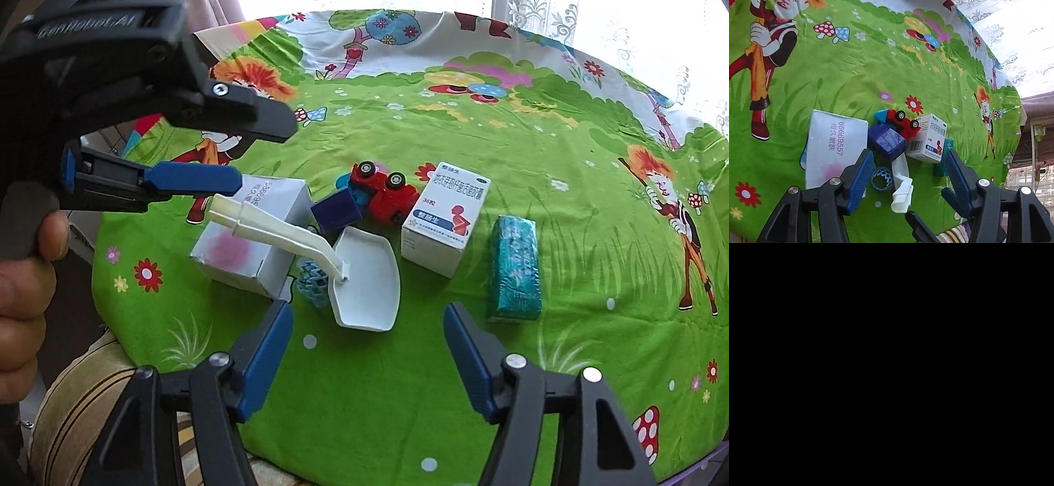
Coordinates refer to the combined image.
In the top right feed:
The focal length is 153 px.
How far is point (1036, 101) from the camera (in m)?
0.802
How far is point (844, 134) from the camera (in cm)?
14.7
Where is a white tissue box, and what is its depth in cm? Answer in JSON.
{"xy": [832, 146], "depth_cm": 13.5}
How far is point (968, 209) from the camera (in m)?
0.063
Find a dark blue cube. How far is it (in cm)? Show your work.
Position in the image: (887, 141)
Opposite edges: (877, 152), (894, 130)
Apparent size = sqrt((894 - 877)^2 + (152 - 130)^2) = 28 px
Actual size: about 3.4 cm
Distance = focal length * actual size / apparent size = 153 * 3.4 / 28 = 18.6 cm
